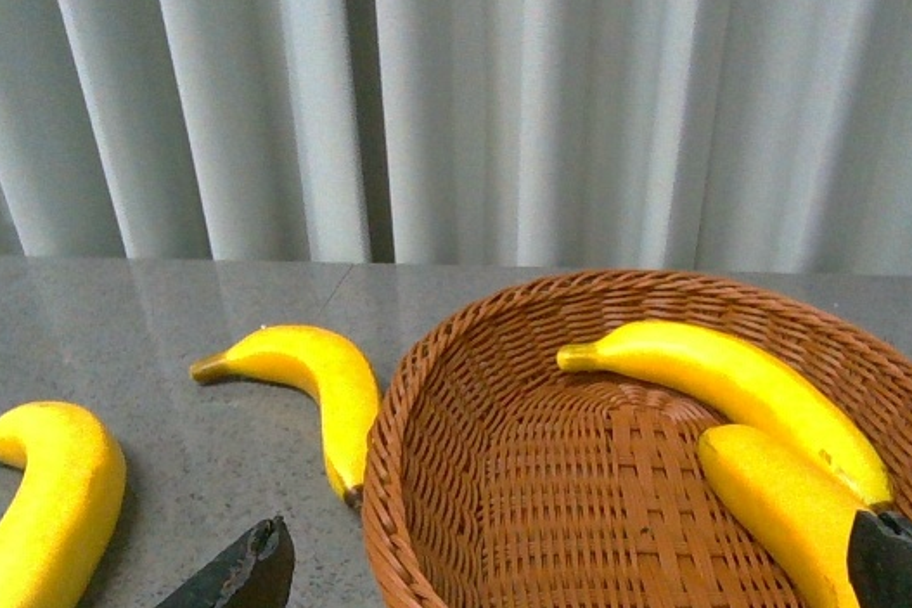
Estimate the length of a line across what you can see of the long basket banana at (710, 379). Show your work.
True span ≈ 15.9 cm
Edges: (607, 334), (877, 452)
Span in pixels = √((877 - 607)² + (452 - 334)²) = 295 px
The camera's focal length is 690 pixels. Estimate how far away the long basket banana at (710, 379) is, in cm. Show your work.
Distance = focal length × true span / span in pixels = 690 × 15.9 / 295 = 37.2 cm
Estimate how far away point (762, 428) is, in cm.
34.5
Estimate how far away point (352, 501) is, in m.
0.32
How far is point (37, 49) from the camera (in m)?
0.59
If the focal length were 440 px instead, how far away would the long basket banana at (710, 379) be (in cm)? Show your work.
Distance = focal length × true span / span in pixels = 440 × 15.9 / 295 = 23.7 cm
